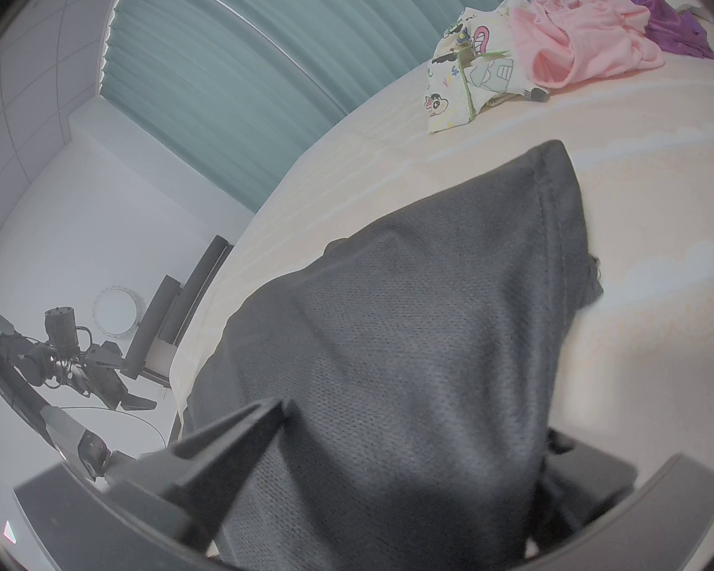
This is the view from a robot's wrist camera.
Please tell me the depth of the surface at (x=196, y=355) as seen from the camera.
42.3 centimeters.
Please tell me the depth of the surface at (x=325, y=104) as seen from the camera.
127.6 centimeters.
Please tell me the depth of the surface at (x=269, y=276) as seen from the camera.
30.6 centimeters.
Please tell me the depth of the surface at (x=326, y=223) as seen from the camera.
25.8 centimeters.
